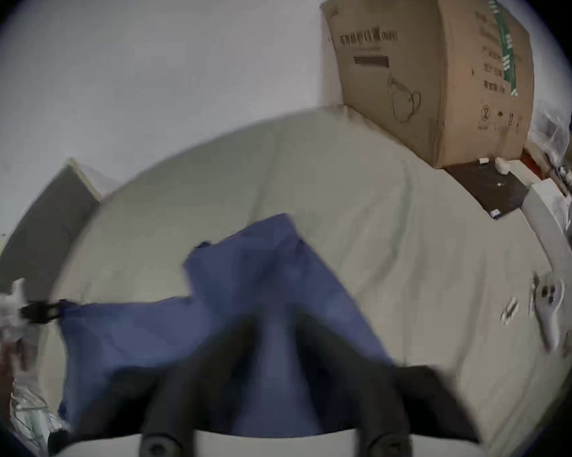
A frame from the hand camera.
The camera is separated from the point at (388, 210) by 27.5cm.
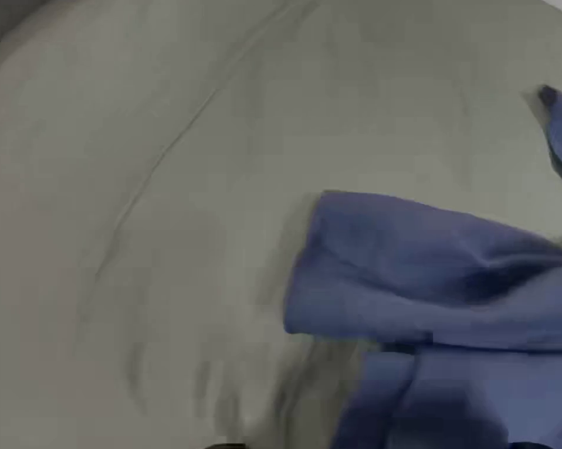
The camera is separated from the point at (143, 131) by 15.1cm.
